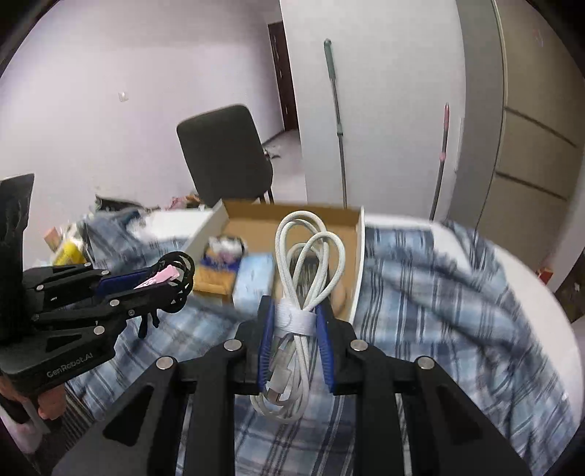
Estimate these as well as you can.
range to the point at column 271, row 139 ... 3.467 metres
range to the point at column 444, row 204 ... 1.151 metres
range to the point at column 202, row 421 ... 0.042 metres
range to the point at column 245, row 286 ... 0.259 metres
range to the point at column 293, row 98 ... 3.322 metres
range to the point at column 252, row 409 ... 0.172 metres
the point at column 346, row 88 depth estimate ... 0.945 metres
